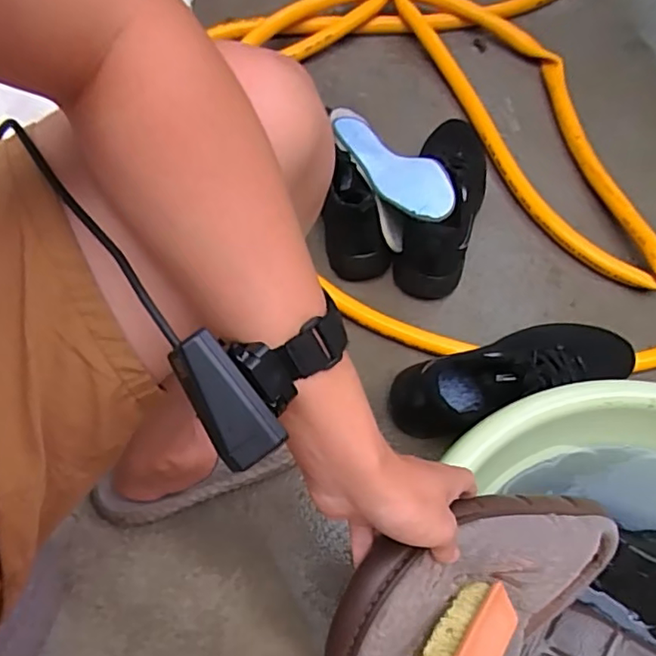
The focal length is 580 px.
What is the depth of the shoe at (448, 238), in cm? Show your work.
Opposite edges: (465, 121), (420, 300)
Real span parallel to the image plane ≈ 26.5 cm
Span in the image = sqrt((465 - 420)^2 + (300 - 121)^2) = 185 px
Depth = focal length * real span / span in the image = 580 * 26.5 / 185 = 83.1 cm
